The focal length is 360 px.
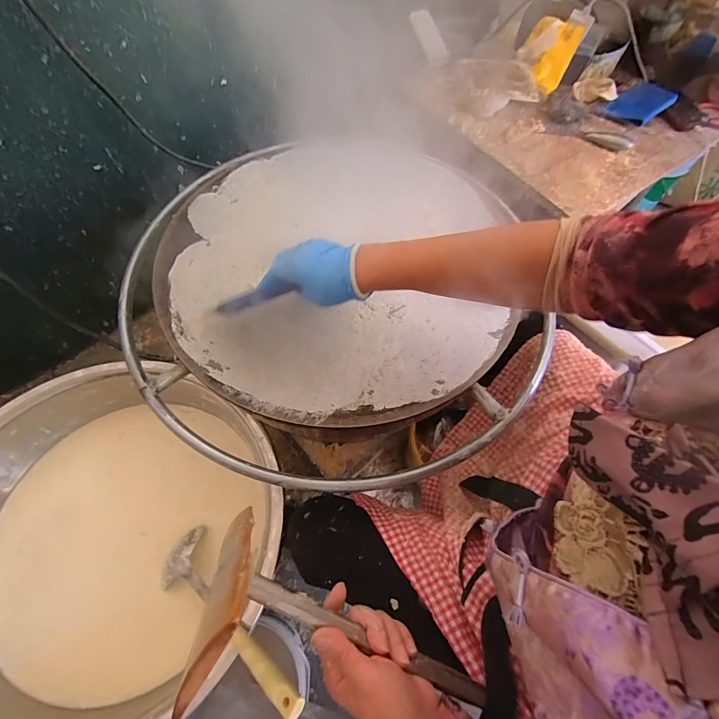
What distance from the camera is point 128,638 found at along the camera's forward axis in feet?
1.808

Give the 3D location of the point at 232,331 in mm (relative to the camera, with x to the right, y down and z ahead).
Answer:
(-181, -40, 515)

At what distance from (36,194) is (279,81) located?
2.060 ft

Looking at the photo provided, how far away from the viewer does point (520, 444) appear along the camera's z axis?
562 millimetres

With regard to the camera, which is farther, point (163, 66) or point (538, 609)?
point (163, 66)

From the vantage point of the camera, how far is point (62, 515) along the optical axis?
0.620 meters

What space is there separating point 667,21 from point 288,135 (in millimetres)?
966

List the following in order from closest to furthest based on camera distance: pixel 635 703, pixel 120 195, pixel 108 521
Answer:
pixel 635 703 → pixel 108 521 → pixel 120 195

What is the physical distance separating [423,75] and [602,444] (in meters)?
1.013

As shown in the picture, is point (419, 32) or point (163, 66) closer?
point (163, 66)

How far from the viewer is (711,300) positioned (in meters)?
0.222

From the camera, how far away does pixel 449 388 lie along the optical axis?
0.487 meters

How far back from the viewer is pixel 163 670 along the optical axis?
0.547 metres

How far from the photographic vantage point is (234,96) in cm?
92.3

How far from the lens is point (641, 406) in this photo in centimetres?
24.5

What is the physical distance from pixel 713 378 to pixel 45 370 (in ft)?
4.665

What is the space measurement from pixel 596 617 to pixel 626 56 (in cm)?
121.2

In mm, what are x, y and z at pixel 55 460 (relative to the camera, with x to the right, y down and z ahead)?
(-559, 186, 664)

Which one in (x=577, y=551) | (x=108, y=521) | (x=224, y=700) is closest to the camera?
(x=577, y=551)

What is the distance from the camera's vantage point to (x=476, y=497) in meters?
0.591

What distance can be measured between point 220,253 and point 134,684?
2.168 ft

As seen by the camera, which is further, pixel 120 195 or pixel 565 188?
pixel 120 195

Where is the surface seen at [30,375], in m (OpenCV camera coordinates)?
(-0.958, 0.046, 1.053)
